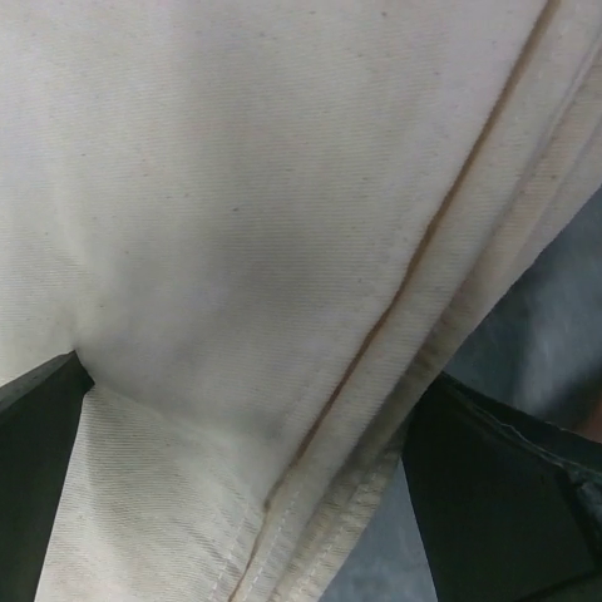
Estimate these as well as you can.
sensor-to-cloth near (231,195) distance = 12.9 cm
